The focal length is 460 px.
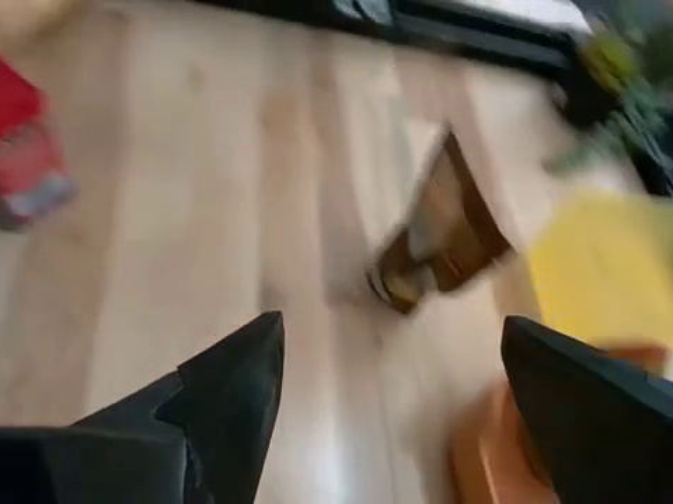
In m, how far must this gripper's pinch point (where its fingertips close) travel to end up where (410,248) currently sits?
0.18

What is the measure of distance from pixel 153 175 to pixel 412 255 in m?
0.18

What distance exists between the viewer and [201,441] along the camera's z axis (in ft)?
0.20

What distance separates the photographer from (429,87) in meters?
0.45

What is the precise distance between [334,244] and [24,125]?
0.19 meters

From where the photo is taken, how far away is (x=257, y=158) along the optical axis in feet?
1.14

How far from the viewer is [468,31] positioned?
1.646ft

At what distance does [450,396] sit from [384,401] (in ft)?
0.15

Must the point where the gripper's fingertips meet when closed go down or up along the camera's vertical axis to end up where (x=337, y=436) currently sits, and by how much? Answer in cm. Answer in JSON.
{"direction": "down", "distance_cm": 8.8}

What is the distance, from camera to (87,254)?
0.905 feet

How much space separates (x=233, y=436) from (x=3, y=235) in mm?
265

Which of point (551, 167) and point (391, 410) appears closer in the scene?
point (391, 410)

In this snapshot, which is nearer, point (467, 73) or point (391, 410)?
point (391, 410)

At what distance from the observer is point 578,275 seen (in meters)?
0.38

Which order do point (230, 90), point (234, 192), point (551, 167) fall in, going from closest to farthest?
point (234, 192), point (230, 90), point (551, 167)

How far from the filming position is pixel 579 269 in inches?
14.96

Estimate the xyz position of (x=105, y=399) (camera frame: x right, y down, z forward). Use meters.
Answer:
(-0.120, 0.077, 0.241)

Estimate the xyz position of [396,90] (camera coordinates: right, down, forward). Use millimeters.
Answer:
(58, -155, 434)

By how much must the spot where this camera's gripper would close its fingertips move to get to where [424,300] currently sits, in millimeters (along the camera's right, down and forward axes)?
(42, 12, 184)

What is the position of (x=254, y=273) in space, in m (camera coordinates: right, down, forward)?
(-0.053, 0.014, 0.299)

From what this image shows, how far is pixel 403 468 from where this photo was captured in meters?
0.26

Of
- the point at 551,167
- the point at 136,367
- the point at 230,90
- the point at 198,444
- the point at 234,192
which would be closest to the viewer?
the point at 198,444

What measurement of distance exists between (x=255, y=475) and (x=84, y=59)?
36.7 centimetres

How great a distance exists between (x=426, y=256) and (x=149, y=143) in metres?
0.21

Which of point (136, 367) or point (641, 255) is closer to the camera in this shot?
point (136, 367)

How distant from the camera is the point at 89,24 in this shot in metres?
0.37

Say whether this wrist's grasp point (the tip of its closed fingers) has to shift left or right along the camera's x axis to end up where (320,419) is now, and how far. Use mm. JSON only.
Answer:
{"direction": "left", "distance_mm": 24}
